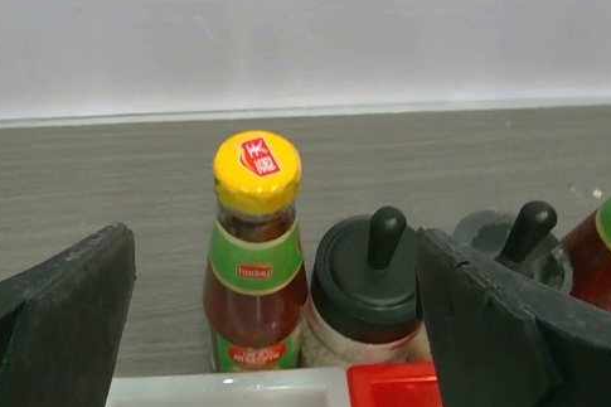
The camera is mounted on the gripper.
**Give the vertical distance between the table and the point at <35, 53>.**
2 inches

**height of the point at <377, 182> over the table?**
0 inches

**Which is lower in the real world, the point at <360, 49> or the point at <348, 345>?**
the point at <360, 49>

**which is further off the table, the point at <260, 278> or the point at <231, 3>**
the point at <260, 278>

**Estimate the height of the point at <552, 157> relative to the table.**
0 inches

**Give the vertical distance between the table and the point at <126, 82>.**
1 inch

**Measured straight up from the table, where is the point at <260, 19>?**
3 inches

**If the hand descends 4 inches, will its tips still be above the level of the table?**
yes

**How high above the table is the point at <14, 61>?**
2 inches

